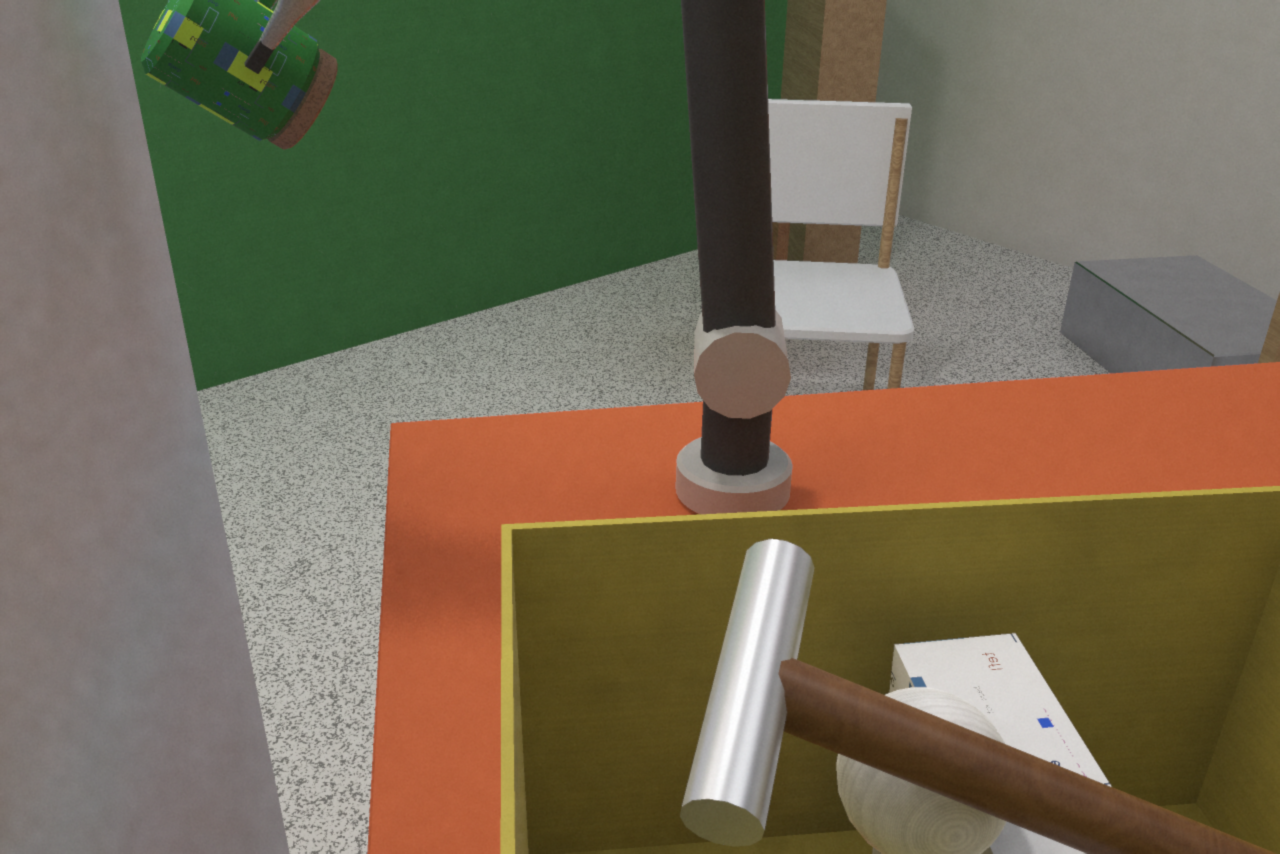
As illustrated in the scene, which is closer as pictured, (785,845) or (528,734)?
(528,734)

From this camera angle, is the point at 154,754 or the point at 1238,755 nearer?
the point at 1238,755

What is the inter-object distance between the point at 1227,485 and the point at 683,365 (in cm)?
235.2

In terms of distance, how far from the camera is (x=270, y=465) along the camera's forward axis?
2.751 metres

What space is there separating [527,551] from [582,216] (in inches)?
131.20

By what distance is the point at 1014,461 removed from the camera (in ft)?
3.309

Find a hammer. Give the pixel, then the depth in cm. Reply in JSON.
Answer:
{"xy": [885, 740], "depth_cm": 37.5}

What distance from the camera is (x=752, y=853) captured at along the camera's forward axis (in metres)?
0.618

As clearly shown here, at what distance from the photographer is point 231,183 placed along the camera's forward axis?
2.943 metres

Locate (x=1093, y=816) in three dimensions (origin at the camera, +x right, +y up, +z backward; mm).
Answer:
(153, -132, -375)

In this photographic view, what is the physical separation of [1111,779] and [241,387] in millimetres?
2868

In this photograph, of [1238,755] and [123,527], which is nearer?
[1238,755]

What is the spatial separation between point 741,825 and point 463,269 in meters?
3.294

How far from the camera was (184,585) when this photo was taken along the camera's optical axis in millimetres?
932

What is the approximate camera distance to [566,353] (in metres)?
3.349

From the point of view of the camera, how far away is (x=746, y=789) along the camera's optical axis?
342 mm

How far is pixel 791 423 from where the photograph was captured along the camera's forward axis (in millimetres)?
1067

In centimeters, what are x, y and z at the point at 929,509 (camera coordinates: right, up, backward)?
(13.8, -3.9, -53.1)
